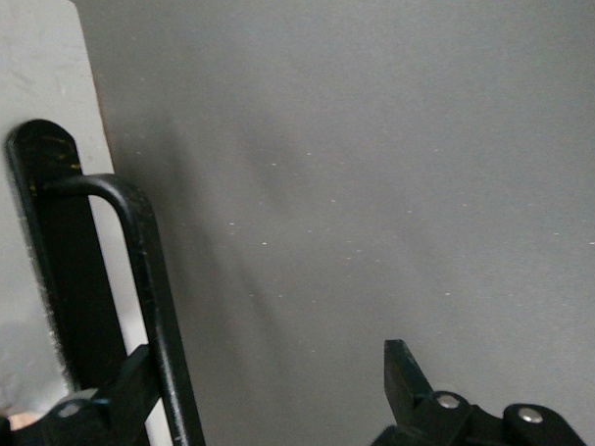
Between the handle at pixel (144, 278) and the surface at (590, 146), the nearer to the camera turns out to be the handle at pixel (144, 278).
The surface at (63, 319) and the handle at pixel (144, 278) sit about five centimetres from each other.
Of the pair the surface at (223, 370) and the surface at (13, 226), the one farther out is the surface at (223, 370).
